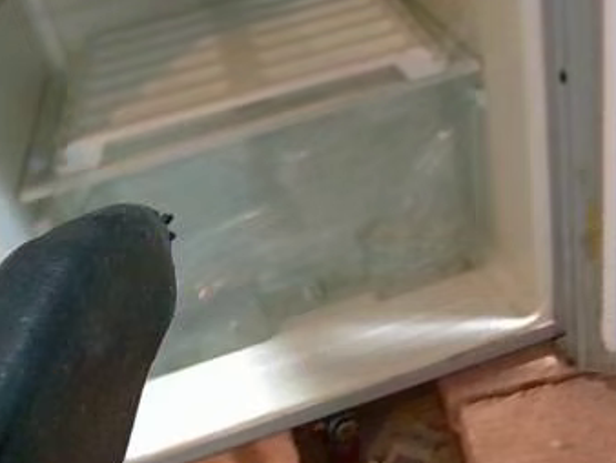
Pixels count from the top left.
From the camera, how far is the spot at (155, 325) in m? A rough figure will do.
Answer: about 0.10 m
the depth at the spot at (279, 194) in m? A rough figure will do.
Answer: about 0.63 m
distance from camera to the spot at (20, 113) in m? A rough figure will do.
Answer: about 0.62 m
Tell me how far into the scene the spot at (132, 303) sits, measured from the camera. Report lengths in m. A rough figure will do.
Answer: about 0.09 m
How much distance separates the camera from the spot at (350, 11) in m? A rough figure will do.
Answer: about 0.67 m
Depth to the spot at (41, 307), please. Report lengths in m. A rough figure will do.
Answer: about 0.07 m
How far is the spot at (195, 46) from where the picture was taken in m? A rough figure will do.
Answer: about 0.69 m
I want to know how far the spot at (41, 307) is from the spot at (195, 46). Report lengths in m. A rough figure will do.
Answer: about 0.65 m
